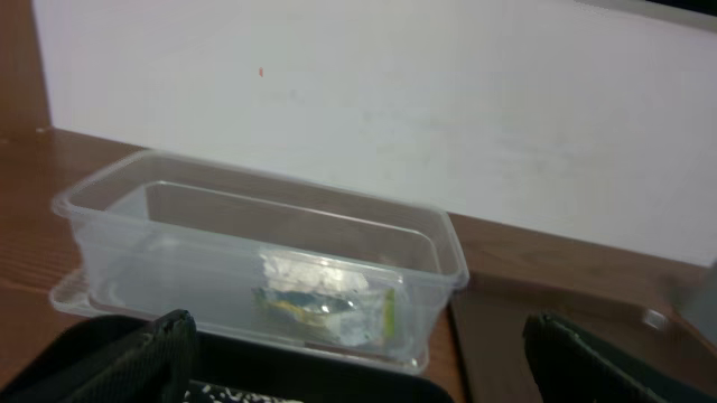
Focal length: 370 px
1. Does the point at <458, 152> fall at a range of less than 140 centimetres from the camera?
yep
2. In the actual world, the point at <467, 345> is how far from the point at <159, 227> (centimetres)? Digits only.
29.8
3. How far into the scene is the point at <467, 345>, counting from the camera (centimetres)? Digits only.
36.0
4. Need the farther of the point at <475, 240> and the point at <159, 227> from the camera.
point at <475, 240>
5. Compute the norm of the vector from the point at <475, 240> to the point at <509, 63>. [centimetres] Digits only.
27.4
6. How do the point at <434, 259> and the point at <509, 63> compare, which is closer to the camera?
point at <434, 259>
